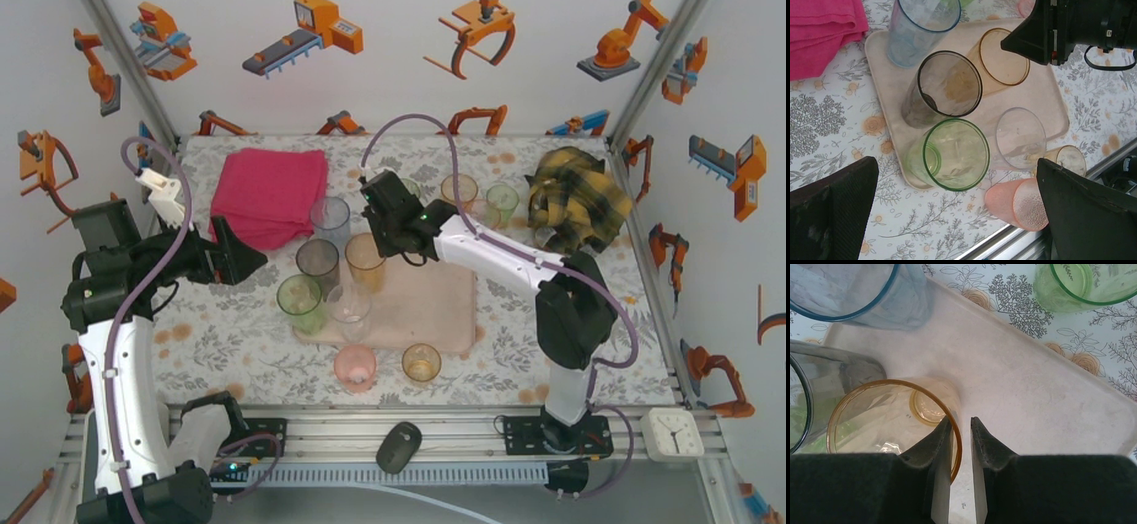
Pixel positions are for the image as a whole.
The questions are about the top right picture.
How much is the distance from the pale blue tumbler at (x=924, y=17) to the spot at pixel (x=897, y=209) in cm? My estimate is 28.5 centimeters.
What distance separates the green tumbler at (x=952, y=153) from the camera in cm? About 38.5 centimeters from the camera.
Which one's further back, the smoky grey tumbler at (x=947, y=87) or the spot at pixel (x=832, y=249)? The more distant is the smoky grey tumbler at (x=947, y=87).
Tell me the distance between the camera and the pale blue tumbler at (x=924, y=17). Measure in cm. Looks like 35.9 centimeters.
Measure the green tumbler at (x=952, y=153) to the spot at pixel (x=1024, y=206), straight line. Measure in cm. The distance is about 12.7 centimeters.
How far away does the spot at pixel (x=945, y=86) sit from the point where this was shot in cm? Around 38.7 centimeters.
